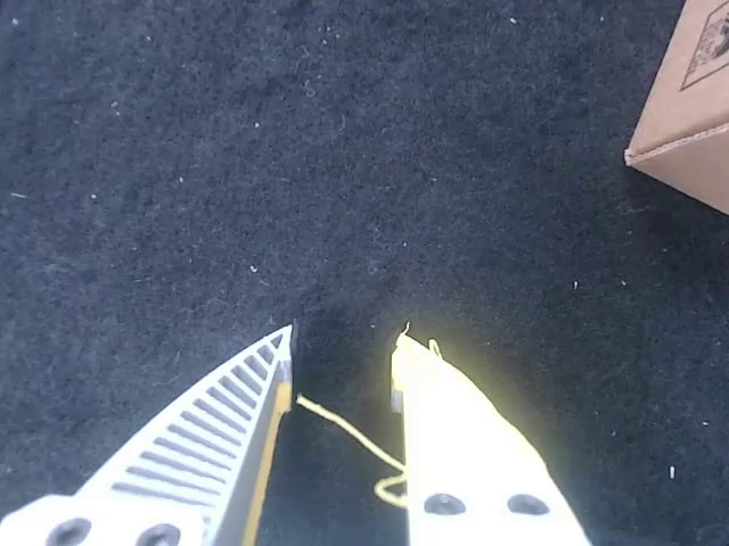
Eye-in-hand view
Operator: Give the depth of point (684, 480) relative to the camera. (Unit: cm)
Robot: Around 14.2 cm.
